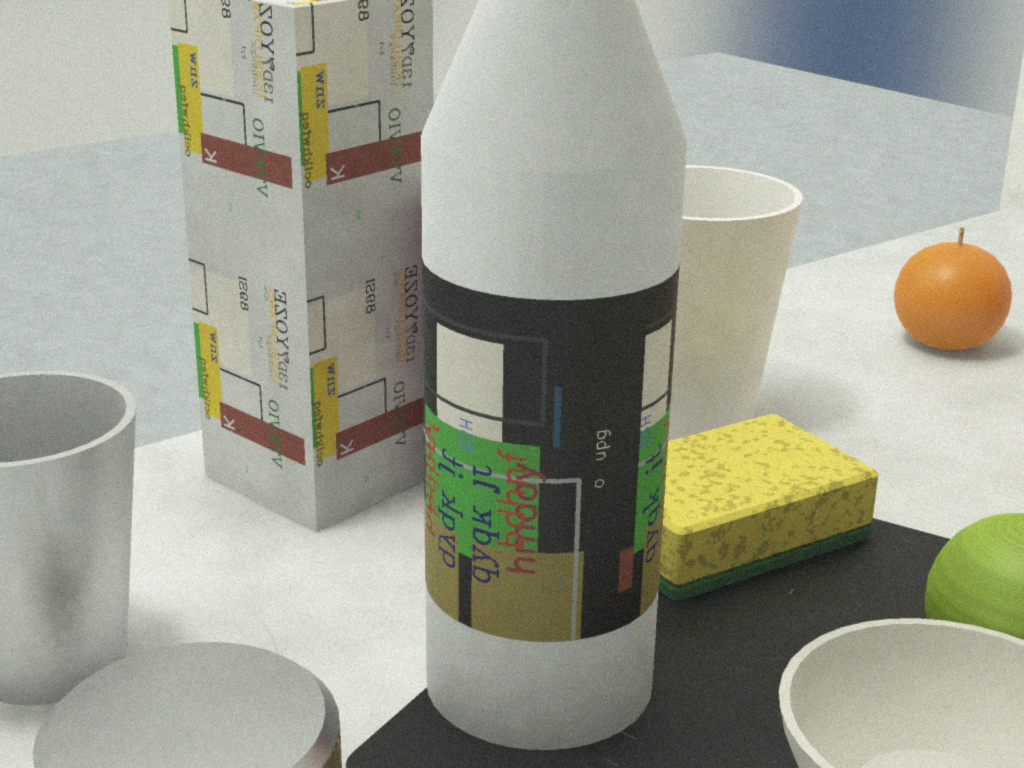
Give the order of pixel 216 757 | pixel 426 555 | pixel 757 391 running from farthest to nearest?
pixel 757 391 → pixel 426 555 → pixel 216 757

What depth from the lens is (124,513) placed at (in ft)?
1.530

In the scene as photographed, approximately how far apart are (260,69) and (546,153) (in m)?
0.178

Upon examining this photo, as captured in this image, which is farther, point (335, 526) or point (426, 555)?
point (335, 526)

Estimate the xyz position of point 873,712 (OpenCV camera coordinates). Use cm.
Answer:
(11.3, 10.3, 45.4)

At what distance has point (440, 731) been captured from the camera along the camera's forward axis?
462 mm

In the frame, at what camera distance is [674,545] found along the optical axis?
526 millimetres

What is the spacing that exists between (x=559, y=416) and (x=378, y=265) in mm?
176

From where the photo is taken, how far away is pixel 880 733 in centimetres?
45.2

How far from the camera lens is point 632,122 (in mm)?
386

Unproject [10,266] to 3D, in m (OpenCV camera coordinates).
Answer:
(-1.289, -0.302, 3.722)

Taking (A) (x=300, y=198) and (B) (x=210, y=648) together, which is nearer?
(B) (x=210, y=648)

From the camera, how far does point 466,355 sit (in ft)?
1.345

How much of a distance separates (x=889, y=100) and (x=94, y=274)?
3368 millimetres

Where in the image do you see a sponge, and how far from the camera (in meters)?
(757,503), 0.542 meters

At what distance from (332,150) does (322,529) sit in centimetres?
15.3

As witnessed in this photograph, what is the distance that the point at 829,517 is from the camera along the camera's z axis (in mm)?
562

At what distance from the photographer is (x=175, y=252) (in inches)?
151.42
